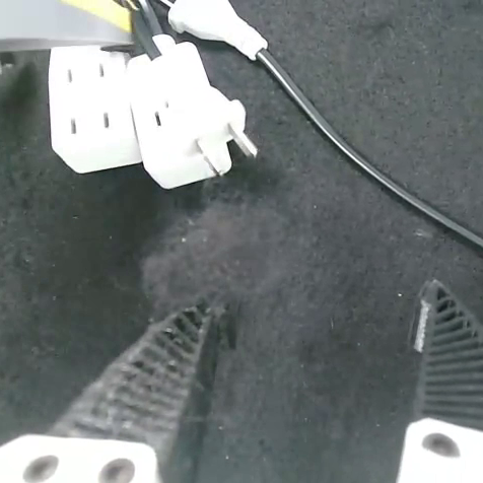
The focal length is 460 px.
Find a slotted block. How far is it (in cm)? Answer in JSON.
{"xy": [84, 113], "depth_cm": 16.8}
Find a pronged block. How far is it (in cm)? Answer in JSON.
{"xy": [186, 116], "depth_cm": 16.4}
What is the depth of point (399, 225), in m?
0.171
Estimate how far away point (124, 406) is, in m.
0.088
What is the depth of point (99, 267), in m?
0.179
